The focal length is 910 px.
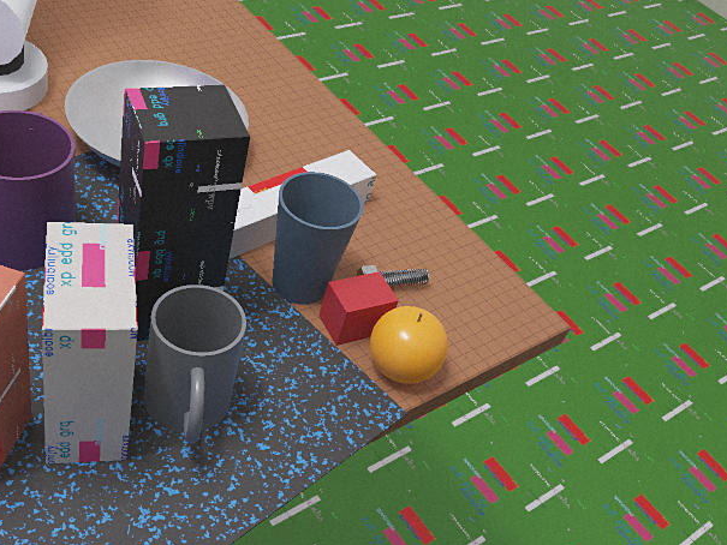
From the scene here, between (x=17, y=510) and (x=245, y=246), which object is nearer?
(x=17, y=510)

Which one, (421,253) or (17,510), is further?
(421,253)

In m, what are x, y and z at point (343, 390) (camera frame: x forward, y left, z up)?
(0.783, 0.018, -0.102)

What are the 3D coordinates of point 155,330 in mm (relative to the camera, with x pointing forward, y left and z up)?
(658, 151, -42)

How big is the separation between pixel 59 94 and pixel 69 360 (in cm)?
48.2

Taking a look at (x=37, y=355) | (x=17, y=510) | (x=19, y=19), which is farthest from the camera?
(x=19, y=19)

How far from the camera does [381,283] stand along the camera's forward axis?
0.82 m

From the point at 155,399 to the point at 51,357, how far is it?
0.13 metres

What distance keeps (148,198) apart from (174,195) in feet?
0.06

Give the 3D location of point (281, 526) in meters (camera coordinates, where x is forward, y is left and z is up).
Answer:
(1.700, 0.153, -0.477)

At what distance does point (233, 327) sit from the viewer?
2.319ft

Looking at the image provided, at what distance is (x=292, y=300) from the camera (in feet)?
2.75

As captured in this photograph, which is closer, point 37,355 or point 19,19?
point 37,355

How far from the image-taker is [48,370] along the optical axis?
23.42 inches

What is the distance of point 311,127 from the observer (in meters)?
1.04

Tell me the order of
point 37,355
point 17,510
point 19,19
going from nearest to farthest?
point 17,510 → point 37,355 → point 19,19

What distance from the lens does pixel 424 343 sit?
766 mm

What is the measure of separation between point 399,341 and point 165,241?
21.2cm

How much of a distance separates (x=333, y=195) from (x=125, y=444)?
0.29 metres

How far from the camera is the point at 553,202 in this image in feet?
8.60

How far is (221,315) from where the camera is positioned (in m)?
0.71

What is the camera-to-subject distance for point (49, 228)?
2.055 ft

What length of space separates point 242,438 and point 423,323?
18.0 centimetres
